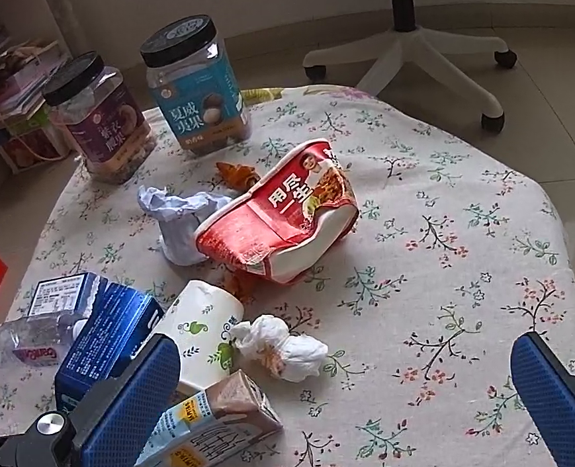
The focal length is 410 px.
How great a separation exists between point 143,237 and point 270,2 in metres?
1.04

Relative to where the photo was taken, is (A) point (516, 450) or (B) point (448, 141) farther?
(B) point (448, 141)

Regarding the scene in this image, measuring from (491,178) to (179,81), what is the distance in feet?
1.18

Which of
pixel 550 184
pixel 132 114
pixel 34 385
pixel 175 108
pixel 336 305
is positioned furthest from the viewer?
pixel 550 184

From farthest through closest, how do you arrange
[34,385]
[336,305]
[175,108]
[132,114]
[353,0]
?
[353,0] → [132,114] → [175,108] → [34,385] → [336,305]

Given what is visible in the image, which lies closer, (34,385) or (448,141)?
(34,385)

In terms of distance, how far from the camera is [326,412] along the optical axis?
0.27m

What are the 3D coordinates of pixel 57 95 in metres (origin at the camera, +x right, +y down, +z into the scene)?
(-0.293, -0.166, 0.430)

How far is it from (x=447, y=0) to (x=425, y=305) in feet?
3.94

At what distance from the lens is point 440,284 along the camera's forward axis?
0.31m

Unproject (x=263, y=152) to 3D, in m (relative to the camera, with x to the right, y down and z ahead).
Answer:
(-0.030, -0.094, 0.473)

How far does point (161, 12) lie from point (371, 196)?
47.05 inches

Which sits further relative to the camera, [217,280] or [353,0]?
[353,0]

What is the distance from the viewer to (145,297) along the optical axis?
1.122 feet

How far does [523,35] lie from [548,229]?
108.4 cm

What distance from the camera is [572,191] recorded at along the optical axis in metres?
0.64

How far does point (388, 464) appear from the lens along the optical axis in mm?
237

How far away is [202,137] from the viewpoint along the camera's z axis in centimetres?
49.8

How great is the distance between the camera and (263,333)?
0.943ft

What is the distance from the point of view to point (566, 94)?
0.81 meters

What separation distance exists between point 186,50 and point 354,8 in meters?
0.97

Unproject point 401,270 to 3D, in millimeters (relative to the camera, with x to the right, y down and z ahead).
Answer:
(95, 32, 333)

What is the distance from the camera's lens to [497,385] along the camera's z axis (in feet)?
0.81
